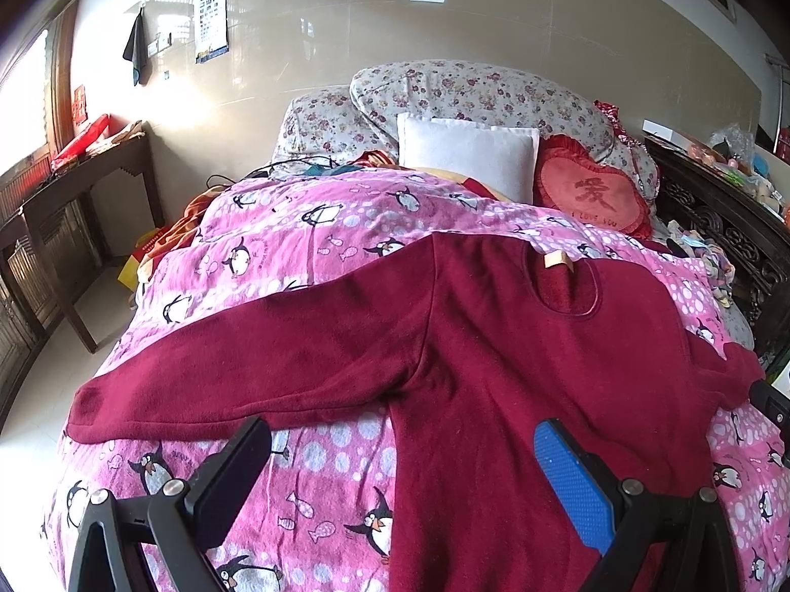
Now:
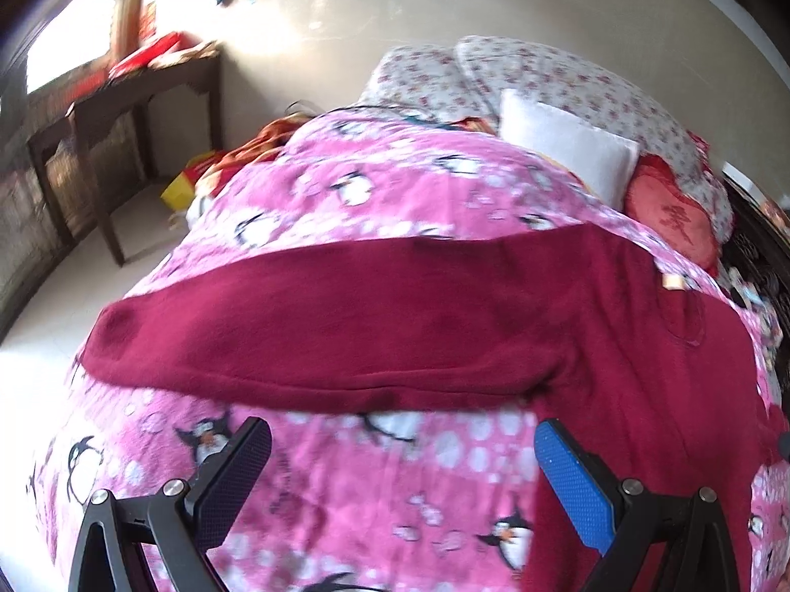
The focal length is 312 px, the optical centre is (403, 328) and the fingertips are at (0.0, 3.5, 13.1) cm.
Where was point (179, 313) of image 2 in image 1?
[127, 384]
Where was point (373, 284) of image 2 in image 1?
[246, 338]
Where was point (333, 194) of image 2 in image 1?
[227, 267]
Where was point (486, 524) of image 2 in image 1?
[356, 516]
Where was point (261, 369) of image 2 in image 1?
[176, 414]
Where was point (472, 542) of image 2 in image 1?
[341, 530]
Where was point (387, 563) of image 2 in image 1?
[274, 547]
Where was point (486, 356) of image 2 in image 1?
[334, 377]
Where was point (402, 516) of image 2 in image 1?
[282, 511]
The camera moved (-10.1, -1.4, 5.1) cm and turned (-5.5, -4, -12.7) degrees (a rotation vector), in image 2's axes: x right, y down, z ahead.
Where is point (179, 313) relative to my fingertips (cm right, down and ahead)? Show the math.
Match in image 1: (127, 384)
Lens distortion: too large to triangulate
Estimated depth ~ 18.3 cm
Right of the camera ~ -16.1 cm
Down from the camera ~ -1.1 cm
From the fingertips = (right, down, depth) - fingertips = (-16.1, -1.1, 18.3) - (0.0, 3.5, 13.1) = (-16.1, -4.6, 5.2) cm
Would the fingertips close on that exact spot? no
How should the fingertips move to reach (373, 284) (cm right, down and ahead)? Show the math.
Match in image 1: (246, 338)
Lens distortion: too large to triangulate
Estimated depth ~ 21.6 cm
Right of the camera = (x - centre x) * depth / focal length = (373 - 403) * 21.6 / 312 = -2.1 cm
Down from the camera = (y - centre y) * depth / focal length = (284 - 328) * 21.6 / 312 = -3.0 cm
From the fingertips = (right, down, depth) - fingertips = (-2.1, -3.0, 21.6) - (0.0, 3.5, 13.1) = (-2.1, -6.5, 8.5) cm
Would the fingertips close on that exact spot? no
